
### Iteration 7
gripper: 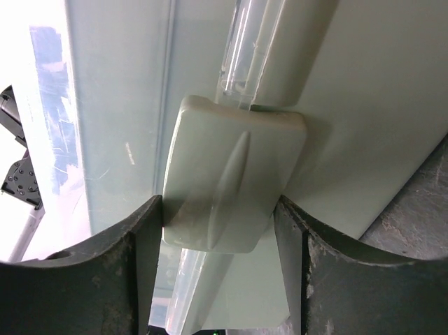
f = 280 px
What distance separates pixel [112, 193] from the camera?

approximately 169 mm

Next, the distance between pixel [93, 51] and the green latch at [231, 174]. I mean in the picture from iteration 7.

approximately 81 mm


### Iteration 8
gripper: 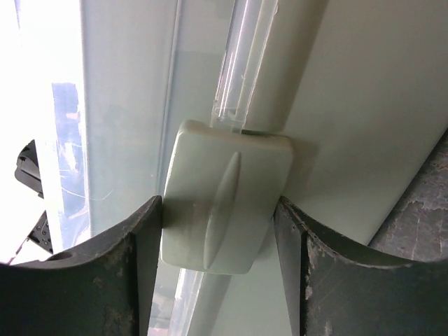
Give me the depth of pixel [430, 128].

approximately 139 mm

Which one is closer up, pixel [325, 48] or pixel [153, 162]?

pixel [325, 48]

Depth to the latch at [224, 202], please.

approximately 129 mm

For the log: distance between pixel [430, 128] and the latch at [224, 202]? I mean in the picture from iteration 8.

approximately 112 mm

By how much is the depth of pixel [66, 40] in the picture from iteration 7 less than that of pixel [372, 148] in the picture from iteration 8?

28 mm

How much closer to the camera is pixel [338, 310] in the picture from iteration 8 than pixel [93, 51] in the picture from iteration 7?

52 mm

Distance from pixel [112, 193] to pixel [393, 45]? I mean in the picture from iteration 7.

approximately 162 mm

